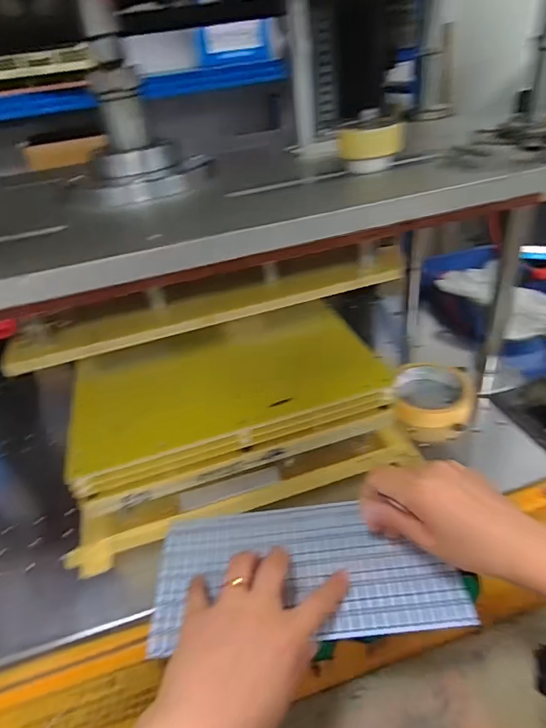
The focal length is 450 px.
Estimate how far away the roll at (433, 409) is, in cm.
51.2
